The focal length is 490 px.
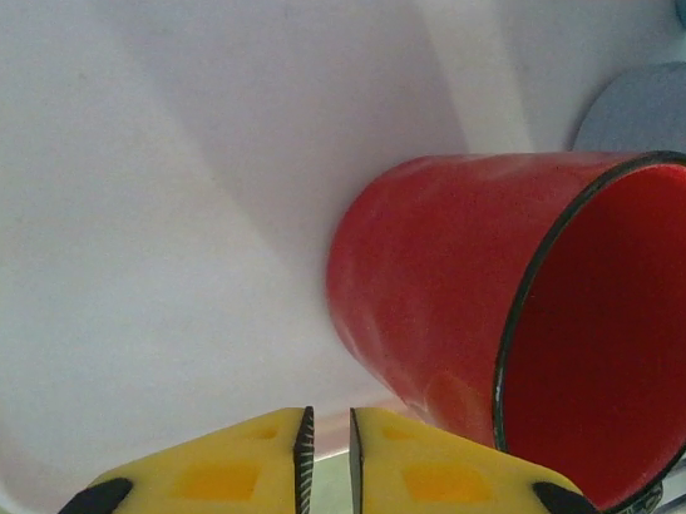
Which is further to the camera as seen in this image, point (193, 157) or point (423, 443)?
point (193, 157)

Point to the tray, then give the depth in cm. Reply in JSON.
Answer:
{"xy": [113, 197], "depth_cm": 13.3}

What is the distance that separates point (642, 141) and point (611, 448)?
0.114 m

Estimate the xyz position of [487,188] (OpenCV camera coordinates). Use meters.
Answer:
(0.034, -0.016, 0.117)

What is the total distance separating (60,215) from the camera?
0.127 m

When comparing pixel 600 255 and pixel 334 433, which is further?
pixel 334 433

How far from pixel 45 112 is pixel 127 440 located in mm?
97

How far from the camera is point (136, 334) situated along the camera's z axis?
5.63 inches

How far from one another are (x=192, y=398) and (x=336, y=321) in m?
0.053

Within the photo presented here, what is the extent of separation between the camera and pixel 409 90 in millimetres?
170

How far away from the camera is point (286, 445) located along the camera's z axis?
0.073 m

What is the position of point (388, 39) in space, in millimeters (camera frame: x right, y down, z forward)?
(15, -72, 162)

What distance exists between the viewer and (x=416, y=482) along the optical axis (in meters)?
0.068

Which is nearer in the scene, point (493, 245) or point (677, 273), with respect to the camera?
point (493, 245)

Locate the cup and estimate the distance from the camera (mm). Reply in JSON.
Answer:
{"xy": [450, 286], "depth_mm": 109}

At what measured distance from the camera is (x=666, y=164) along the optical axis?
0.107 meters

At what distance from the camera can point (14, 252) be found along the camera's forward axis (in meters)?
0.124

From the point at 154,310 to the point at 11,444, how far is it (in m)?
0.051

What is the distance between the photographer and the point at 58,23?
0.118 metres
